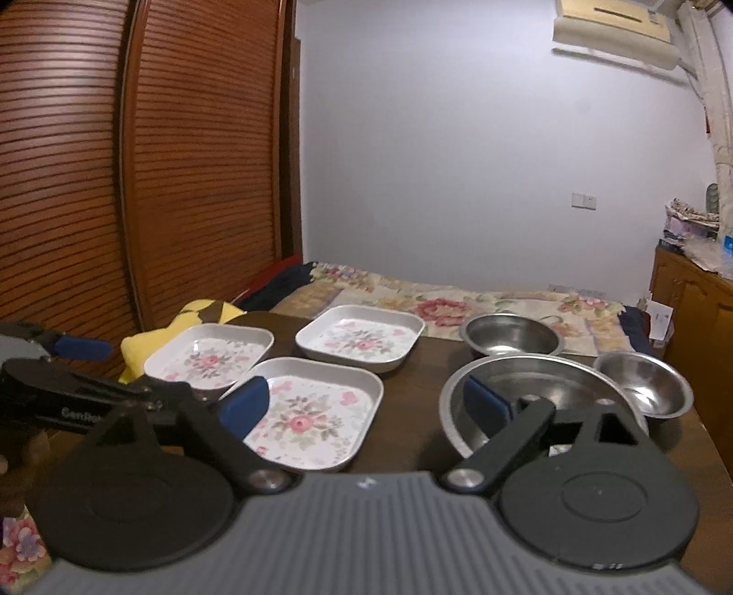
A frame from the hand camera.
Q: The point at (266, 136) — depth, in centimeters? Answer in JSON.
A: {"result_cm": 119.6}
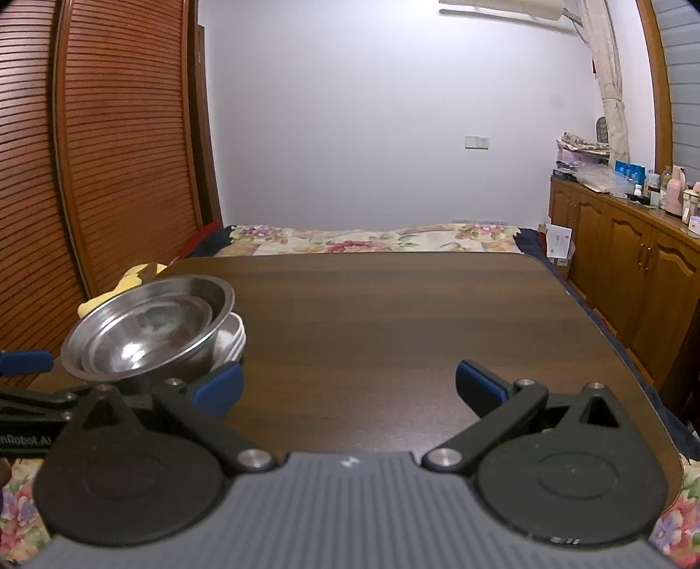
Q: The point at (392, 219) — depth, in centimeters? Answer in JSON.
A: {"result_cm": 226.5}
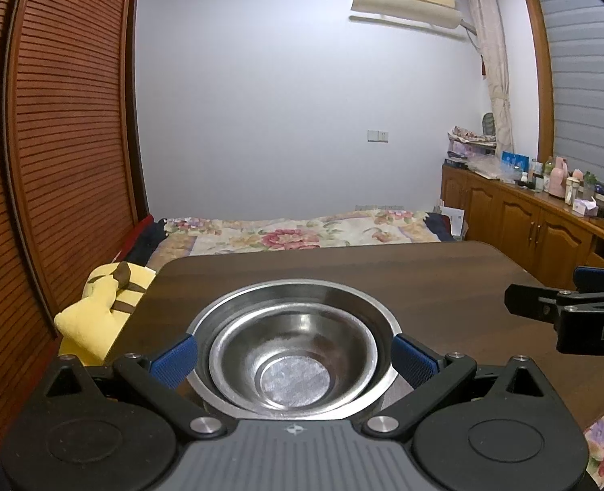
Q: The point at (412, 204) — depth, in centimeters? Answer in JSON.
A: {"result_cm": 238.6}
